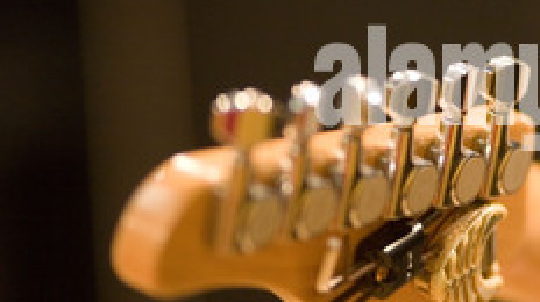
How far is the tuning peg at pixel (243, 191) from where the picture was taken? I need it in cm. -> Roughly 37.6 centimetres.
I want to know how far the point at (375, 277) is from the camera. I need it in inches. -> 16.5 inches, roughly.
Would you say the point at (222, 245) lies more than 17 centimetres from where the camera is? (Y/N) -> Y
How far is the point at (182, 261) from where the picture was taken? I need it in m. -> 0.372 metres.
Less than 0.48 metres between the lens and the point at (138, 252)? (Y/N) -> Y
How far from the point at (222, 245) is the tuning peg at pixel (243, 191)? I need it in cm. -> It's about 1.6 centimetres.
